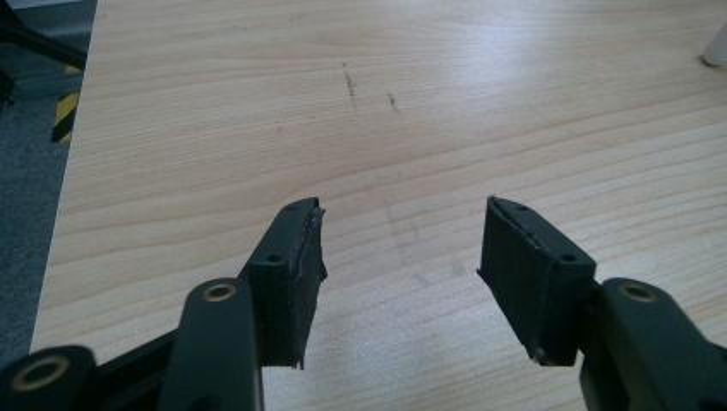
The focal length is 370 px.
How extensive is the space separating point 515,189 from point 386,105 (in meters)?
0.080

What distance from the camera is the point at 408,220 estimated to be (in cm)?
16.6

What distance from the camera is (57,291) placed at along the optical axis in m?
0.148

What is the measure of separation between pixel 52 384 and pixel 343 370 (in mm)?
96

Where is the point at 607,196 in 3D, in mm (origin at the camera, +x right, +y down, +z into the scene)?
(114, -5, 172)

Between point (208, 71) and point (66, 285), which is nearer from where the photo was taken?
point (66, 285)

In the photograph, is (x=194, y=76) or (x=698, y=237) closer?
(x=698, y=237)

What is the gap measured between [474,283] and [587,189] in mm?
76

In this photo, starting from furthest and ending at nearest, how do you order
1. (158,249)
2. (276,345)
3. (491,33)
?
(491,33) > (158,249) > (276,345)

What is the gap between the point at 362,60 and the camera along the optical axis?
22.2 centimetres

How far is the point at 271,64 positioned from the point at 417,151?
10.5 cm

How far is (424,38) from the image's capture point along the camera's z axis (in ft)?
0.766

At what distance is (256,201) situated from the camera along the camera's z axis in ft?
0.559

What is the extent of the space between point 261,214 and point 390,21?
0.524ft

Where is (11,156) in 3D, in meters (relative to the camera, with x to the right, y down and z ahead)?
(-0.916, -0.128, 0.961)

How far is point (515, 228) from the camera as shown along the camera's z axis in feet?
0.283

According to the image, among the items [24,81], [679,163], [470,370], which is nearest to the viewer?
[470,370]

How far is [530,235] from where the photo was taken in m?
0.081

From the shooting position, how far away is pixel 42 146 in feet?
3.207

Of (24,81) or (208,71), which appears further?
(24,81)

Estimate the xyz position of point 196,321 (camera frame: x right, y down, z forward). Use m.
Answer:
(-0.028, 0.019, 0.061)

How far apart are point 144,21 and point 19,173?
1.001 metres

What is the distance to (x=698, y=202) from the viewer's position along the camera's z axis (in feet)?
0.559
